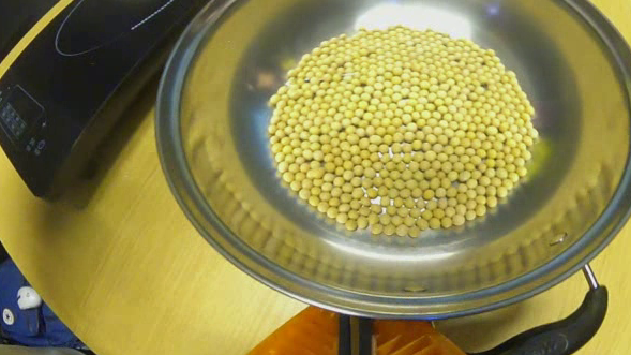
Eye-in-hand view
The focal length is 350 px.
From this vantage point, how far off is the spot at pixel (191, 266), in inches? -> Around 8.1 inches.
Is the spot at pixel (73, 164) set back farther from the camera than the spot at pixel (185, 9)? -> Nope
I want to know how far the spot at pixel (59, 165) is from the camera. Measure in inches. -> Roughly 7.8 inches from the viewpoint.
The spot at pixel (131, 196) farther than the spot at pixel (176, 277) by, in inches? -> 1.2 inches more distance.
15 inches — is the spot at pixel (77, 264) closer than that to the camera? -> Yep
Estimate how far the spot at pixel (185, 9) lies from the spot at pixel (77, 264) in the physical scene. Measure in inches. -> Roughly 10.0 inches in a straight line.
